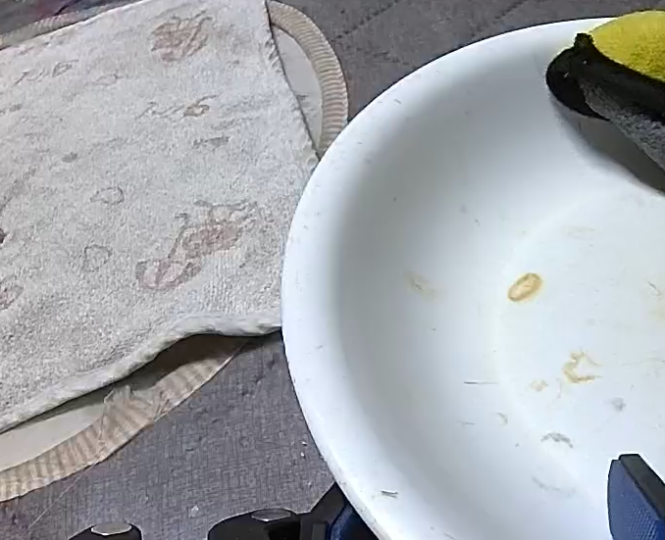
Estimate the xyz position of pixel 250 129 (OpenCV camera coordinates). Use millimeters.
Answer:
(-33, -55, 286)

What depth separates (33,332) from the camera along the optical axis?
0.744 feet

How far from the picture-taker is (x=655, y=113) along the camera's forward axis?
20.0 cm

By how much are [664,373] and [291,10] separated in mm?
262

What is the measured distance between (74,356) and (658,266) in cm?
17.9

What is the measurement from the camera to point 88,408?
0.20m

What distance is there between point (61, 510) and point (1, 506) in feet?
0.07

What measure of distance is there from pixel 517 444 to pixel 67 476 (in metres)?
0.12

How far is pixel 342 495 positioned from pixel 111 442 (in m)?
0.09

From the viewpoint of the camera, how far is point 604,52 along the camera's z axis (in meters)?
0.22

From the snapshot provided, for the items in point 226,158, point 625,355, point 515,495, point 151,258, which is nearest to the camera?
point 515,495

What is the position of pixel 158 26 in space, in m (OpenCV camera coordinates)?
(-0.096, -0.127, 0.366)

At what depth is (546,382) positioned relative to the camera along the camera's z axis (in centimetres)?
17.9

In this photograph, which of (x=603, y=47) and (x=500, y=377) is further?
(x=603, y=47)

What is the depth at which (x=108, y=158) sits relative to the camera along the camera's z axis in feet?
0.95

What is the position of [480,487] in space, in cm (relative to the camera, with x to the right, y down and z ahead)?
(3.0, 4.5, 14.5)

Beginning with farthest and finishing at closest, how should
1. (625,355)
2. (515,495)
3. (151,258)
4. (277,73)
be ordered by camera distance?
(277,73) → (151,258) → (625,355) → (515,495)

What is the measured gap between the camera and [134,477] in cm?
18.2

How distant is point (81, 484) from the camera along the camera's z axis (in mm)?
184

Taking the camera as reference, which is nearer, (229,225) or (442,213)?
(442,213)

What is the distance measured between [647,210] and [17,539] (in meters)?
0.21

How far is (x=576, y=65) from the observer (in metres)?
0.22

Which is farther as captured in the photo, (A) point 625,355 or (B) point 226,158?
(B) point 226,158
